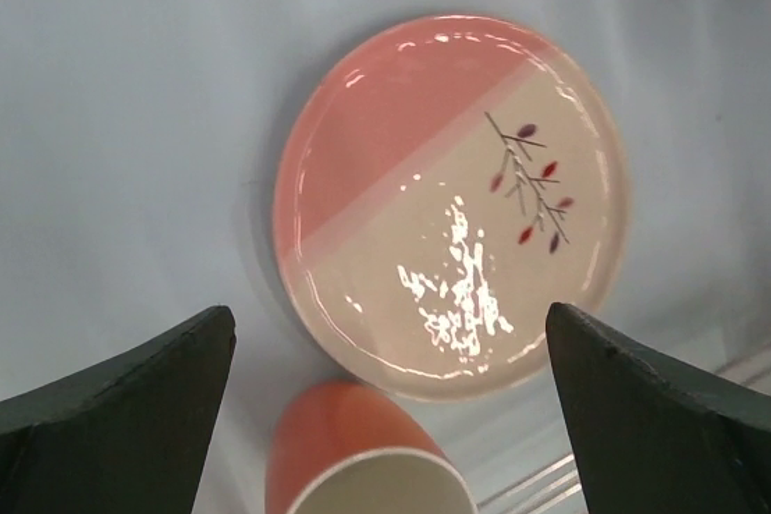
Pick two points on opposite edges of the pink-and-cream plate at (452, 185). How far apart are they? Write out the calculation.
Physical size ~ 20.9 cm
Opposite edges: (322, 346), (575, 65)
Size in the image = sqrt((575 - 322)**2 + (346 - 65)**2) = 378 px
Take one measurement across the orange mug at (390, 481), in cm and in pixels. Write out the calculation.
Physical size ~ 8.2 cm
Opposite edges: (266, 481), (464, 481)
Size in the image = 464 - 266 = 198 px
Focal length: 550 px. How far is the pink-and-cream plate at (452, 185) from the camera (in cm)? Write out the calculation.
Depth = focal length * physical size / size in the image = 550 * 20.9 / 378 = 30.4 cm
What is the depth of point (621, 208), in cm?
33.1
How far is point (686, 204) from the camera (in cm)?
35.2
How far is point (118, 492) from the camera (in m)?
0.089
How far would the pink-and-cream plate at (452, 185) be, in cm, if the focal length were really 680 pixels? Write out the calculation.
Depth = focal length * physical size / size in the image = 680 * 20.9 / 378 = 37.6 cm
